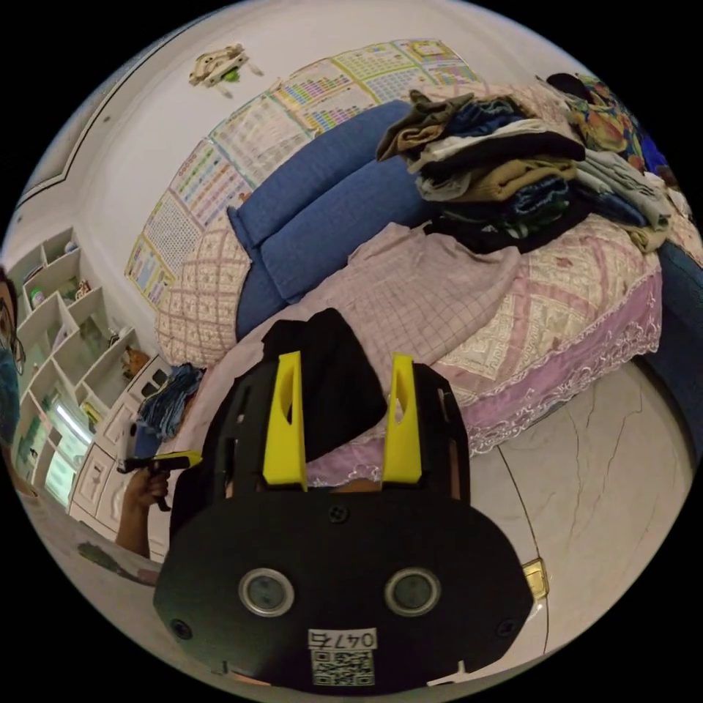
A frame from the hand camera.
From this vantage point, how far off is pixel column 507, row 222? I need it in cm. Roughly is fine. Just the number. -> 40
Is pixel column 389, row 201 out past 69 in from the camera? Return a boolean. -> false
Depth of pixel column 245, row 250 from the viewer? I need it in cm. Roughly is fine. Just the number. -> 116
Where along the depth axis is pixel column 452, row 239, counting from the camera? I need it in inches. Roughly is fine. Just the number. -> 22
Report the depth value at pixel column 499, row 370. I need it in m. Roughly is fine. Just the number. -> 0.36
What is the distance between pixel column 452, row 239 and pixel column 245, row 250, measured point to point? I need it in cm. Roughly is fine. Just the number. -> 126
